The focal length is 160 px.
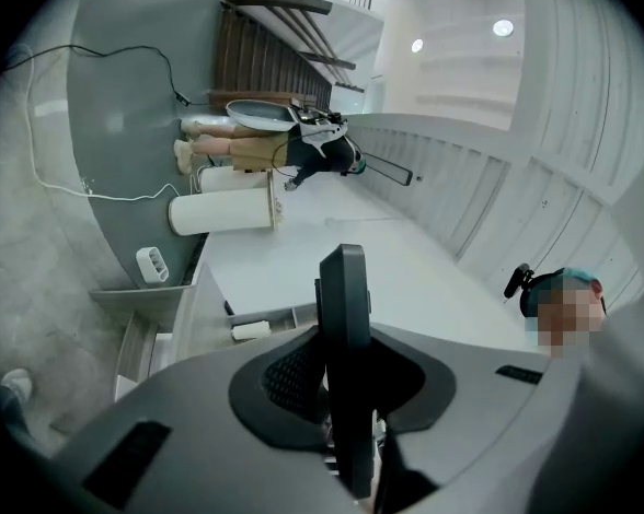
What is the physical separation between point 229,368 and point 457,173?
26.42 inches

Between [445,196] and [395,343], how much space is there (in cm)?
55.1

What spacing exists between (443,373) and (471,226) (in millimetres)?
585

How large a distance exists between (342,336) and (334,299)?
0.021 meters

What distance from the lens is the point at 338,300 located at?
8.7 cm

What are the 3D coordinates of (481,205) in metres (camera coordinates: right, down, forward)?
(0.530, -0.168, 0.397)

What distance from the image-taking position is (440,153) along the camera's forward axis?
1.332 ft

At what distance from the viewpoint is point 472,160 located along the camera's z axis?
38.5cm

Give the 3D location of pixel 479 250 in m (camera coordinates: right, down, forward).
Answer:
(0.514, -0.013, 0.411)

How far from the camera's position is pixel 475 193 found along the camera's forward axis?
0.397 meters

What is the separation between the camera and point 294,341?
84 mm

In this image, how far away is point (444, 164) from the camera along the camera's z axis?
1.341 feet

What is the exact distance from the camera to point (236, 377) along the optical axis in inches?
2.11

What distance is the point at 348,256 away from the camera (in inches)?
3.37

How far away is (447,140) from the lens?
39.5cm

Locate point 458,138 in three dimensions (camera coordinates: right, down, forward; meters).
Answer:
(0.473, -0.413, 0.385)
